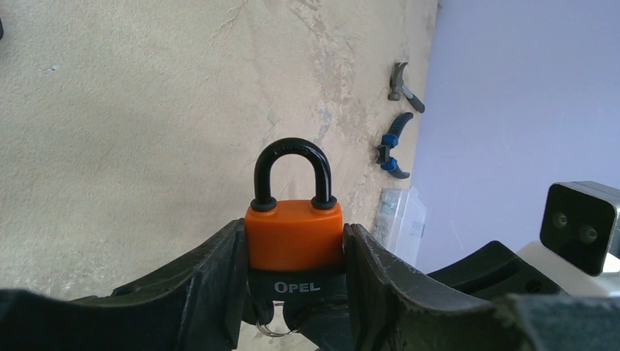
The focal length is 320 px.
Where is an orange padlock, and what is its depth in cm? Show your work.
Position in the image: (293, 227)
Edge pixels: (285, 138), (299, 270)
Size in the image = sqrt((299 - 285)^2 + (270 - 138)^2) = 133 px
True size: about 5.7 cm
Depth = focal length * true size / size in the image = 320 * 5.7 / 133 = 13.7 cm
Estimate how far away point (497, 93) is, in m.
0.610
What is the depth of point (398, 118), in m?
0.519
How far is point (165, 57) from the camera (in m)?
0.192
